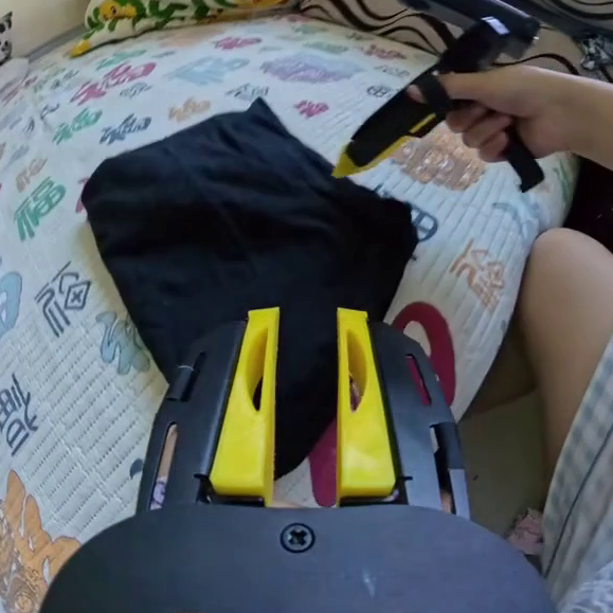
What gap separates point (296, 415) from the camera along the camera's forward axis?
187mm

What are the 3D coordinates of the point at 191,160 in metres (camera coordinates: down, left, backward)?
(-0.143, 0.113, -0.257)

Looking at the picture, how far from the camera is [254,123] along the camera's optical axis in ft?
0.998

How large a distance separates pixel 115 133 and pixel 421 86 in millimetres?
416

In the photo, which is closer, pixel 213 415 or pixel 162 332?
pixel 213 415

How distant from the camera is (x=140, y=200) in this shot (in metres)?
0.229

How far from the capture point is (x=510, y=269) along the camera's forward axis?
26.2 centimetres

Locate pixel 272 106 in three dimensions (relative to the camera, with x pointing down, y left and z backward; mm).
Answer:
(-281, 47, -361)

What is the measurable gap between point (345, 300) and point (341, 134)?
0.236 meters

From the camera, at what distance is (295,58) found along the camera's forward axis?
18.16 inches

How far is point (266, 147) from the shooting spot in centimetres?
28.5

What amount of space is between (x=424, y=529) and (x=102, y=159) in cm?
46.7

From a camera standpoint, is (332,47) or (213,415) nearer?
(213,415)

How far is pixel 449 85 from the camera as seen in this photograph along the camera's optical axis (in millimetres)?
149

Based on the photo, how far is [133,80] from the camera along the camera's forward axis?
0.427 metres

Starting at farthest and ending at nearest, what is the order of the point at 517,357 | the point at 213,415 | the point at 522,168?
the point at 517,357, the point at 522,168, the point at 213,415

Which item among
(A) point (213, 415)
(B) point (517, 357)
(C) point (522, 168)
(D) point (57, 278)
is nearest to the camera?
(A) point (213, 415)

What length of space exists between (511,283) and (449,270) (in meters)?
0.083

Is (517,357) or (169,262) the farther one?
(517,357)

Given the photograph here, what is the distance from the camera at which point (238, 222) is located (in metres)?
0.241

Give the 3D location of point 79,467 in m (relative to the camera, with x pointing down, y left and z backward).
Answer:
(0.128, 0.180, -0.174)

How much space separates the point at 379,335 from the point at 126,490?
0.712 ft

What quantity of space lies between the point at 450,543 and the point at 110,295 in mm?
285
